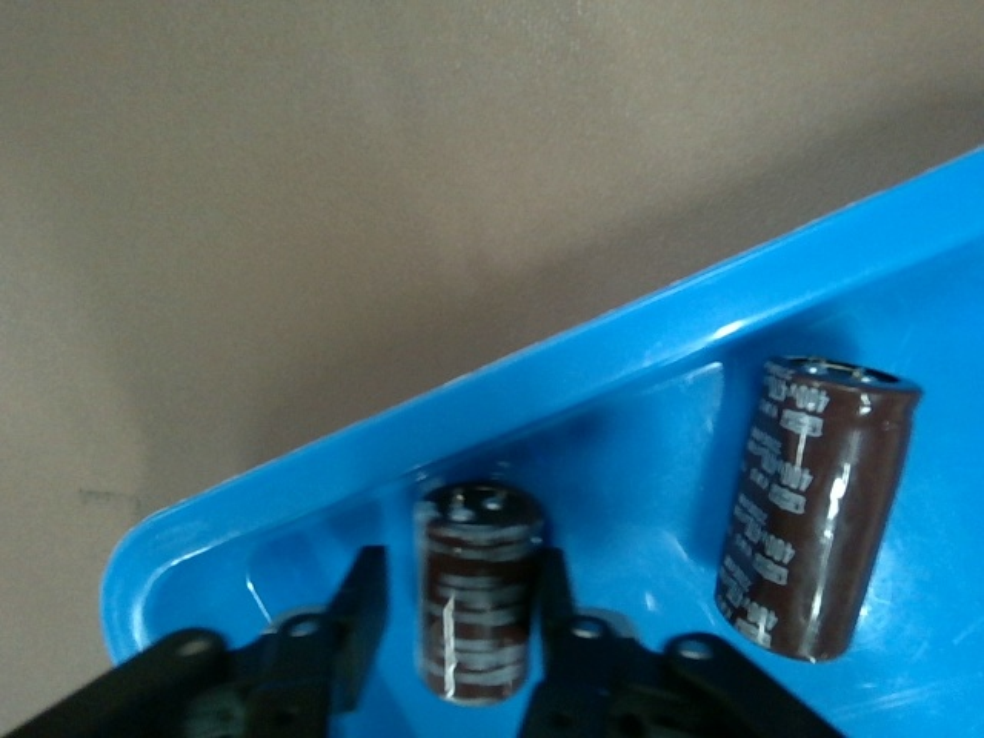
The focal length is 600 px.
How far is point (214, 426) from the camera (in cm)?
16.9
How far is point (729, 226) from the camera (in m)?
0.138
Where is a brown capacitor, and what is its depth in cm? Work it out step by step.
Location: (475, 592)
Edges: (477, 482), (484, 704)
Apparent span = √((484 - 477)² + (704 - 482)²) = 222 px
Physical span ≈ 5.3 cm
Distance = focal length · physical span / apparent span = 600 · 5.3 / 222 = 14.3 cm
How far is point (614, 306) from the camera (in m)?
0.146
